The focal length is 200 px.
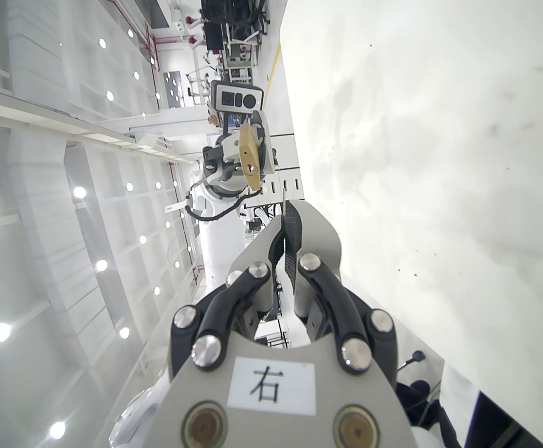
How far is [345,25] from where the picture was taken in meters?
0.24

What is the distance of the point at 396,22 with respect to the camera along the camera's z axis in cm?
16.9

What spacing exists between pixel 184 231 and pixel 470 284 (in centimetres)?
648.5

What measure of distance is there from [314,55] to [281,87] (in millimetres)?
3114

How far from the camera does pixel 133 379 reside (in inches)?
134.82

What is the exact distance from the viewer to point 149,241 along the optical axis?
4649 millimetres

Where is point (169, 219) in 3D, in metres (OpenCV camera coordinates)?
(-2.842, 0.135, 5.628)

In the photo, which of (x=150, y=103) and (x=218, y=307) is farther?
(x=150, y=103)

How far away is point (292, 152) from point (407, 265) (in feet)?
6.72

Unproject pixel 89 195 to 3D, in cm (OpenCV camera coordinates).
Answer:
(-312.9, -32.2, 332.7)

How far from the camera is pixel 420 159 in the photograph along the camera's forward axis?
0.18 m

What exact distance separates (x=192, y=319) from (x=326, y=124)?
0.37m

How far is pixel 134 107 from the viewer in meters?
4.47

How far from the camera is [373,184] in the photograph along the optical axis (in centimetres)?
26.0

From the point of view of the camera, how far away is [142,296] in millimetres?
4060

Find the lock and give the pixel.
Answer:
(249, 158)

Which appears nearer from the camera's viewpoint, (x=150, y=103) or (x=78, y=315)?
(x=78, y=315)

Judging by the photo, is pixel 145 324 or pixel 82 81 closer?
pixel 82 81
